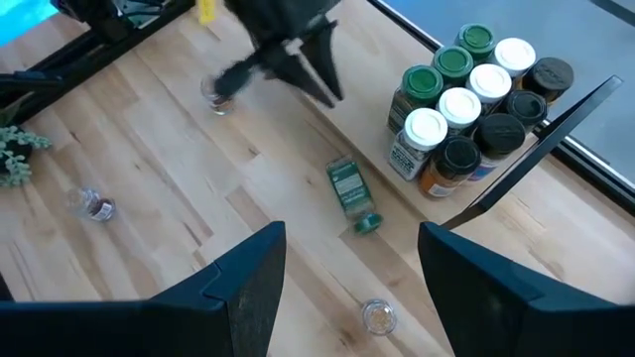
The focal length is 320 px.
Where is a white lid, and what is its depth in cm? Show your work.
Position in the image: (427, 125)
Opposite edges: (404, 129), (446, 129)
Size in pixels = 446 - 404 = 42 px
True size ~ 4.4 cm
Depth = focal length * true size / size in pixels = 320 * 4.4 / 42 = 33.5 cm
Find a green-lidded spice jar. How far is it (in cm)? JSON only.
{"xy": [418, 93], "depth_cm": 35.4}
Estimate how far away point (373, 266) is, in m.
0.442
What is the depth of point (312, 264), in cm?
44.9
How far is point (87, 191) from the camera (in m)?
0.456
